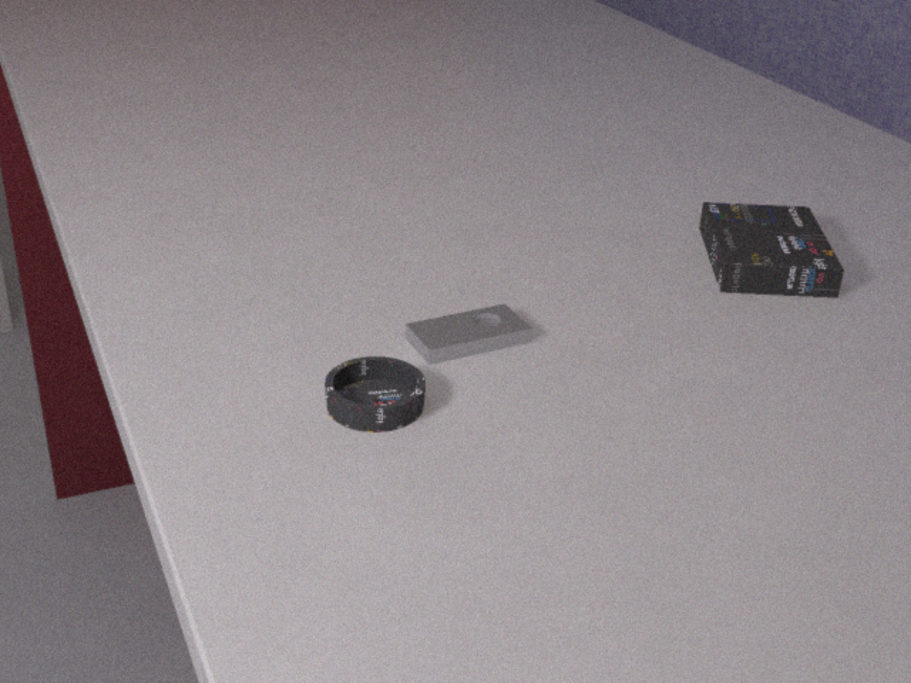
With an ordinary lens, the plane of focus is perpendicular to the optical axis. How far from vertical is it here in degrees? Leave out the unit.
29
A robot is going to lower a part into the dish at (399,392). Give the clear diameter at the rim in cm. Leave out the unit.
5
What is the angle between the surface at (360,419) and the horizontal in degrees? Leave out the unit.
87
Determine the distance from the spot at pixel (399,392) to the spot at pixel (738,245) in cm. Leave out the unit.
29
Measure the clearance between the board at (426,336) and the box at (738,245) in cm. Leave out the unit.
15
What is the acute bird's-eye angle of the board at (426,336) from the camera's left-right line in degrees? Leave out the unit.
26
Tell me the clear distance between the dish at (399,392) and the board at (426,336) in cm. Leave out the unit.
3
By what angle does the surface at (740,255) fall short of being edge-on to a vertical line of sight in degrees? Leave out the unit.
90
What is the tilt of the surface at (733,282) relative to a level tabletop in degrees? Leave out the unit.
90
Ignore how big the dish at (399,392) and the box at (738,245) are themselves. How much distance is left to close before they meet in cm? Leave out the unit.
24
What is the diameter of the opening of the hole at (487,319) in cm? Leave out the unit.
2
